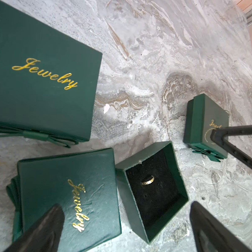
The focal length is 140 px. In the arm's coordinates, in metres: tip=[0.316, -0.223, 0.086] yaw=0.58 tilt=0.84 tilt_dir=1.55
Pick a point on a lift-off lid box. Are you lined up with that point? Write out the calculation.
Lift-off lid box: pixel (176, 165)
Going straight down, the gripper lands at: (99, 193)
Gap right in the picture ≈ 0.104 m
Gap up in the picture ≈ 0.022 m
Picture right, in the arm's axes = (cos(yaw), sin(yaw)) = (cos(0.58), sin(0.58)) = (0.836, 0.548)
Picture up, in the arm's axes = (-sin(yaw), cos(yaw)) = (-0.548, 0.836)
Move = gap right × picture right + gap up × picture up = 0.104 × (0.836, 0.548) + 0.022 × (-0.548, 0.836) = (0.075, 0.075) m
Goal = tip + move = (0.316, -0.223) + (0.075, 0.075) = (0.391, -0.148) m
Distance to move = √(0.075² + 0.075²) = 0.106 m
Lined up (within 0.02 m)? 0.106 ≥ 0.02, so no
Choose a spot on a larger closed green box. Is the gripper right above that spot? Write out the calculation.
Larger closed green box: pixel (31, 87)
Going straight down, the gripper lands at: (99, 193)
Gap right in the picture ≈ -0.063 m
Gap up in the picture ≈ 0.079 m
Picture right, in the arm's axes = (cos(yaw), sin(yaw)) = (cos(0.58), sin(0.58)) = (0.836, 0.548)
Picture up, in the arm's axes = (-sin(yaw), cos(yaw)) = (-0.548, 0.836)
Move = gap right × picture right + gap up × picture up = -0.063 × (0.836, 0.548) + 0.079 × (-0.548, 0.836) = (-0.096, 0.032) m
Goal = tip + move = (0.316, -0.223) + (-0.096, 0.032) = (0.220, -0.191) m
Distance to move = √((-0.096)² + 0.032²) = 0.101 m
Lined up (within 0.02 m)? 0.101 ≥ 0.02, so no
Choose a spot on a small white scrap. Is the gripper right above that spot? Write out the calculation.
Small white scrap: pixel (106, 108)
Going straight down, the gripper lands at: (99, 193)
Gap right in the picture ≈ 0.013 m
Gap up in the picture ≈ 0.088 m
Picture right, in the arm's axes = (cos(yaw), sin(yaw)) = (cos(0.58), sin(0.58)) = (0.836, 0.548)
Picture up, in the arm's axes = (-sin(yaw), cos(yaw)) = (-0.548, 0.836)
Move = gap right × picture right + gap up × picture up = 0.013 × (0.836, 0.548) + 0.088 × (-0.548, 0.836) = (-0.037, 0.081) m
Goal = tip + move = (0.316, -0.223) + (-0.037, 0.081) = (0.279, -0.142) m
Distance to move = √((-0.037)² + 0.081²) = 0.089 m
Lined up (within 0.02 m)? 0.089 ≥ 0.02, so no
